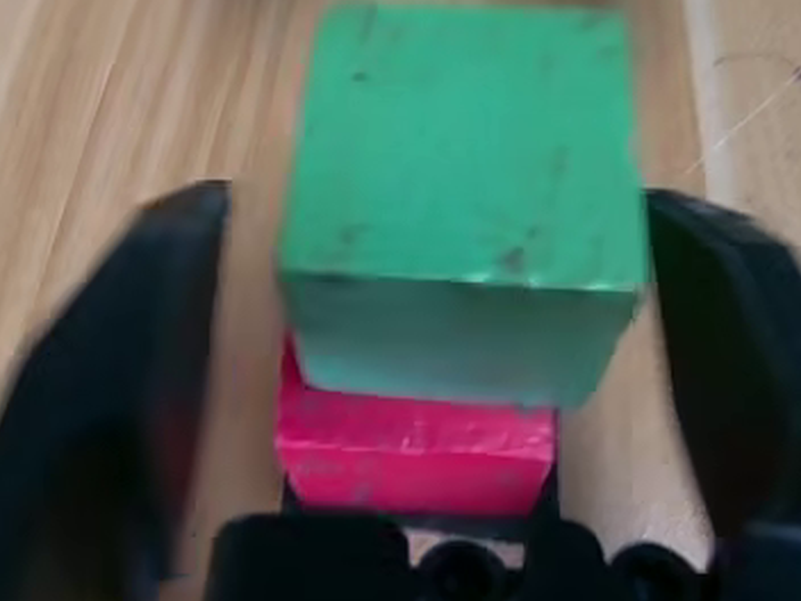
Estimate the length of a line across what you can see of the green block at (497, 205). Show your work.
True size: about 3.7 cm
Edges: (284, 199), (645, 210)
Apparent size = sqrt((645 - 284)^2 + (210 - 199)^2) = 361 px
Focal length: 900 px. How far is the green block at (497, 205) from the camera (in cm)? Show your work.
Distance = focal length * true size / apparent size = 900 * 3.7 / 361 = 9.2 cm
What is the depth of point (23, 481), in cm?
6.7
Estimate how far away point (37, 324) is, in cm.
17.4
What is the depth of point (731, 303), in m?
0.09
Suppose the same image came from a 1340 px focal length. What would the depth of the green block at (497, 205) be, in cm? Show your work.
Distance = focal length * true size / apparent size = 1340 * 3.7 / 361 = 13.7 cm
